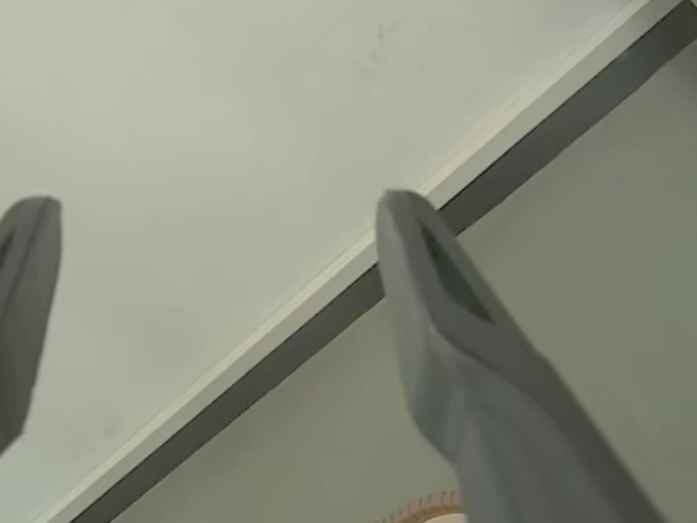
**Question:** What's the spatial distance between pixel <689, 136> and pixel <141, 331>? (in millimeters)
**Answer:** 500 mm.

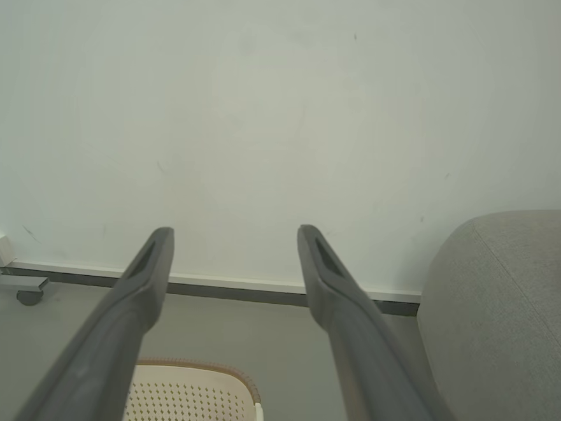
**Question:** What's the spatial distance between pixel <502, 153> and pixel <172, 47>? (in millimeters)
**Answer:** 611 mm.

